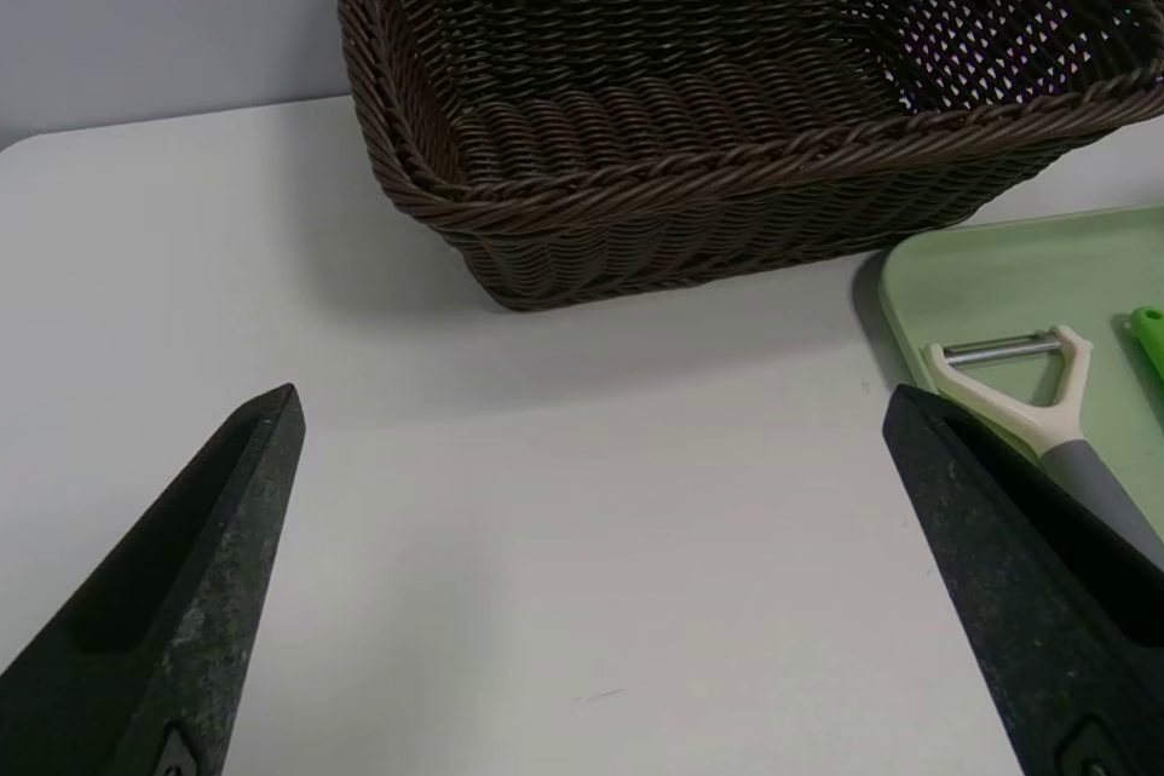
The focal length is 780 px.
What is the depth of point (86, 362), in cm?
35.1
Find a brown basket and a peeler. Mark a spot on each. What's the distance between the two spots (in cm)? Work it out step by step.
Brown basket: pixel (604, 179), depth ≈ 25.5 cm
Peeler: pixel (1044, 425), depth ≈ 29.6 cm
Offset in the image plane ≈ 19.0 cm
Depth offset = 29.6 − 25.5 = 4.1 cm
Distance = √(offset in the image plane² + depth offset²) = √(19.0² + 4.1²) = 19.4 cm
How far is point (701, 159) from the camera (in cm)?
25.6
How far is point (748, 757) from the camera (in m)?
0.257
